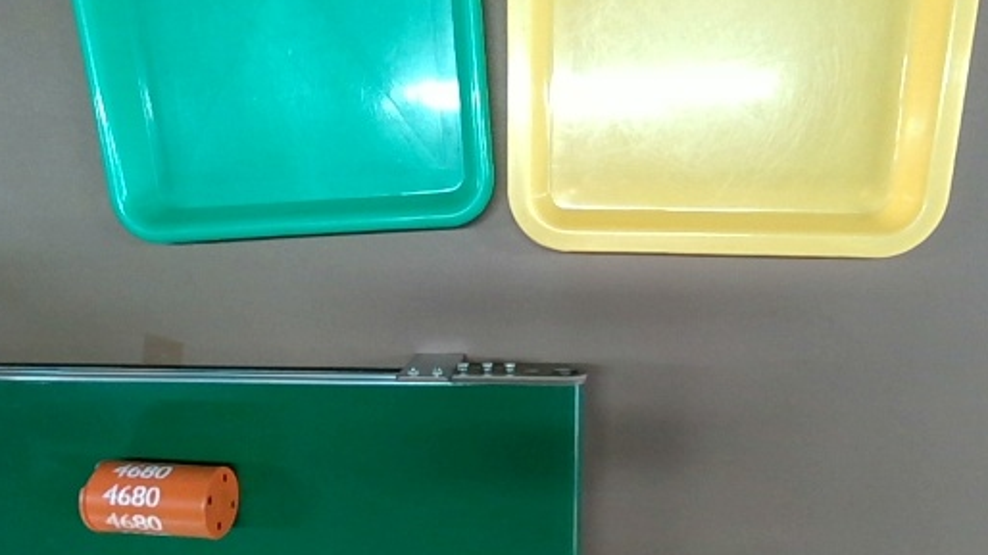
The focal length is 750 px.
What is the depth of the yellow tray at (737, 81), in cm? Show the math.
True span ≈ 26.4 cm
Edges: (510, 85), (963, 85)
Span in pixels = 963 - 510 = 453 px
Distance = focal length * true span / span in pixels = 750 * 26.4 / 453 = 43.7 cm
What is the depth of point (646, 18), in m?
0.452
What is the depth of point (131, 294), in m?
0.525
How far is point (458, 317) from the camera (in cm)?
51.1
